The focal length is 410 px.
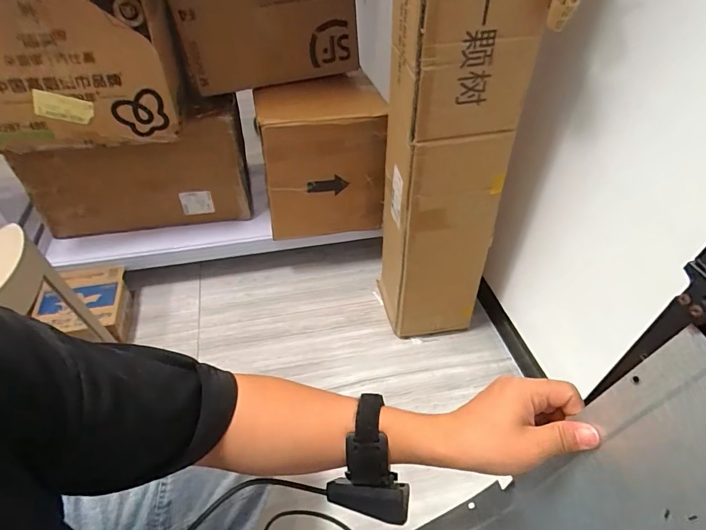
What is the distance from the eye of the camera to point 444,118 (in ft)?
2.280

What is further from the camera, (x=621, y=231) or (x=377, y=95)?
(x=377, y=95)

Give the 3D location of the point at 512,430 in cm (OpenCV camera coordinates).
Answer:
(12.1, 12.5, 31.1)

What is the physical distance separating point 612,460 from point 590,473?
0.025m

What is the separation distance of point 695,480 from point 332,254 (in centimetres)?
107.3

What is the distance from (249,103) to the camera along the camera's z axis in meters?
1.542

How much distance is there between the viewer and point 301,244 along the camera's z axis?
1152 millimetres

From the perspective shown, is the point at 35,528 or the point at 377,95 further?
the point at 377,95

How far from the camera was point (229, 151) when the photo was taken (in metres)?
1.046

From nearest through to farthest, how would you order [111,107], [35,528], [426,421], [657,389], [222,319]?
[35,528] → [657,389] → [426,421] → [111,107] → [222,319]

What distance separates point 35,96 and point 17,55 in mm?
70

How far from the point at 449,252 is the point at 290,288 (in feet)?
1.593

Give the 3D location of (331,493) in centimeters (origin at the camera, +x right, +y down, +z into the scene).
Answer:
(-1.9, 20.0, 36.0)

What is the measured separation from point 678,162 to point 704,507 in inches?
27.34

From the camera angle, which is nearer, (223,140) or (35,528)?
(35,528)

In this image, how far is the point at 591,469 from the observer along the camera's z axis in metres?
0.308

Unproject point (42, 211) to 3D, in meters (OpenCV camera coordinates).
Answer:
(-0.757, -0.131, 1.001)

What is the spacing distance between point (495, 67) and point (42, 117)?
83.9cm

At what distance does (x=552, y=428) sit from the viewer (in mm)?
318

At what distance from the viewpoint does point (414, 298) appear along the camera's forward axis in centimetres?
99.7

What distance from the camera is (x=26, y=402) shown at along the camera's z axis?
228 millimetres

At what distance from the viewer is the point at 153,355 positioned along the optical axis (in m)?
0.356

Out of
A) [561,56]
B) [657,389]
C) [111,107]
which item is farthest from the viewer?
[111,107]
